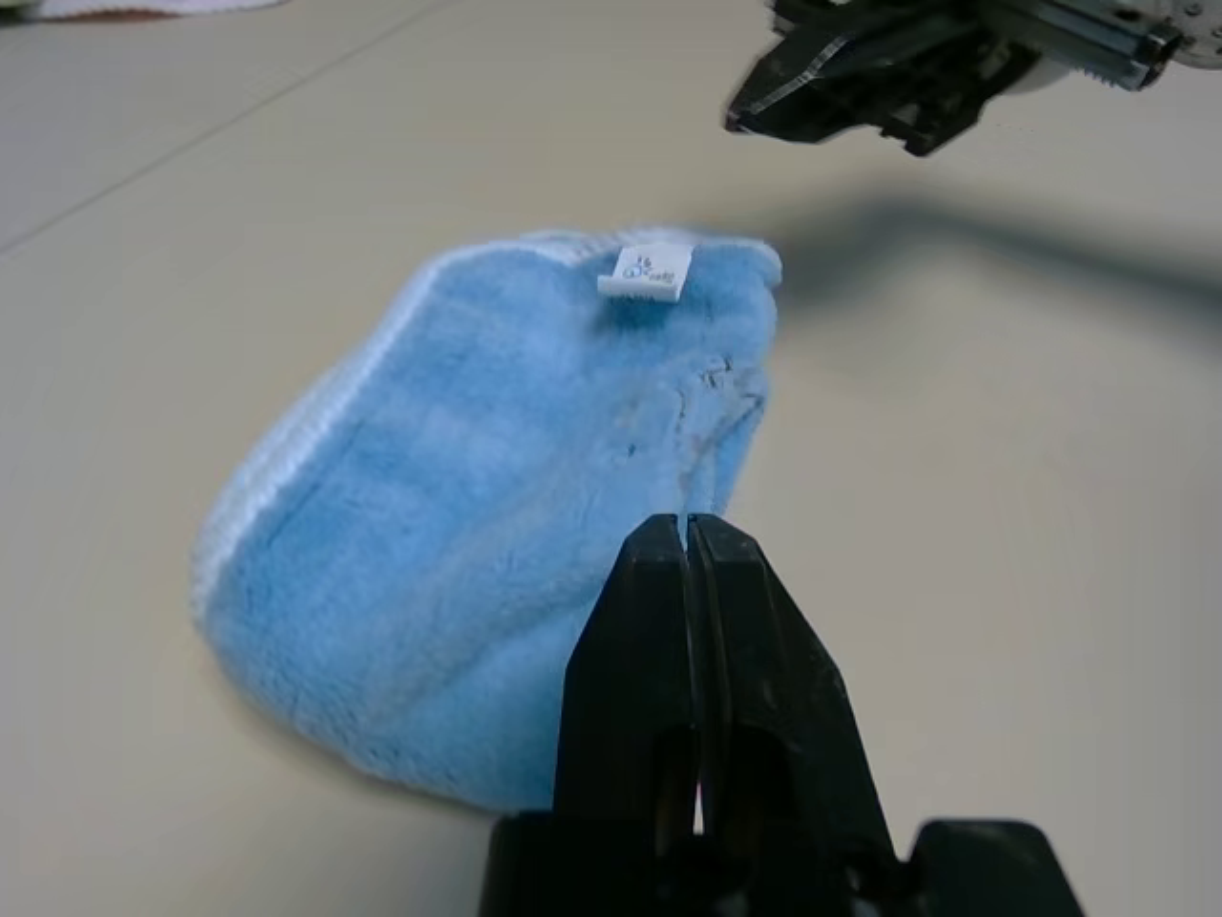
Looking at the white tag seen at (x=652, y=272), how wide is it in millimeters? A rough figure will do.
Answer:
24
Of the two, the white tag seen at (x=652, y=272) and the towel seen at (x=405, y=554), which one is farther back?
Answer:
white tag
